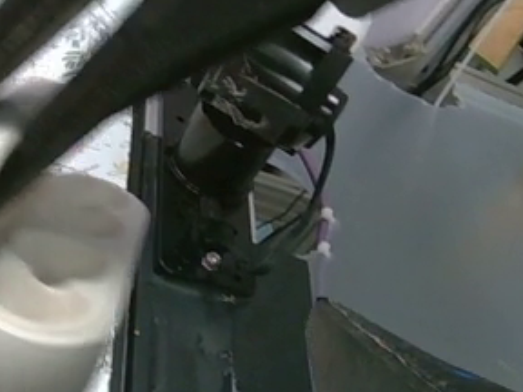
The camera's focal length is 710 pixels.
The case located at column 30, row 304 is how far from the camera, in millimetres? Approximately 100 mm.
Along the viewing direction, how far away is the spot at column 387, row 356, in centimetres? It's about 11.3 cm away.
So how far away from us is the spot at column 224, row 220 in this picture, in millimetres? Around 499 mm.
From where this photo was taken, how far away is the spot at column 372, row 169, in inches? The camera is 25.6 in from the spot at column 372, row 169.
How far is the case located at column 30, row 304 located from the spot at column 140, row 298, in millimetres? That's roughly 333 mm.
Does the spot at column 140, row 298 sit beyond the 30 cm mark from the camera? Yes
